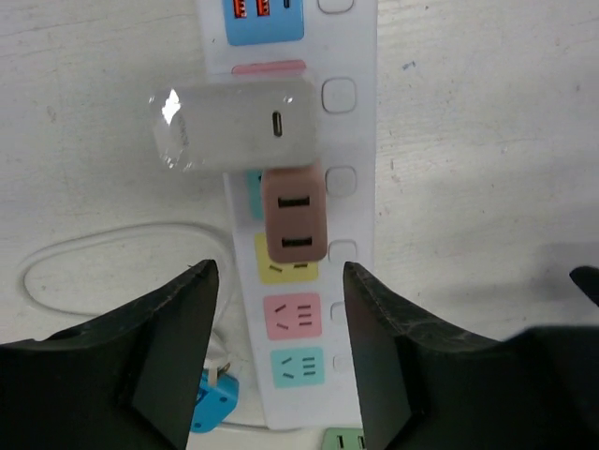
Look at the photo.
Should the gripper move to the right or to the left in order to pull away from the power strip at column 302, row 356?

left

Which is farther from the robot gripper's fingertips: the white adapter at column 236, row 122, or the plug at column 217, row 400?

the plug

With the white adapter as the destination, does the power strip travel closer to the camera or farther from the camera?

closer

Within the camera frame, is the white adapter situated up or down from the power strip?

up

